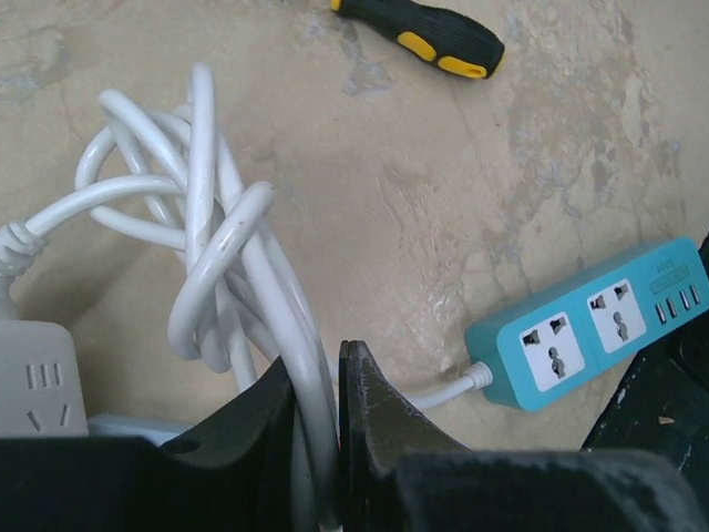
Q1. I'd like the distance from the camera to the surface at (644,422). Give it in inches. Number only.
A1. 11.9

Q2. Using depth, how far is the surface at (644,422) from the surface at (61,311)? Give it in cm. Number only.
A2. 33.9

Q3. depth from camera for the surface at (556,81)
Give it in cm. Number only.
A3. 31.3

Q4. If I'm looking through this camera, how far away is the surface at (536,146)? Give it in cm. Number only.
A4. 30.3

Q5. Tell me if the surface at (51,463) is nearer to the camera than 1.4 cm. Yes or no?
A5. No.

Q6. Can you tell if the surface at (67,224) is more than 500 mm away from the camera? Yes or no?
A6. No.

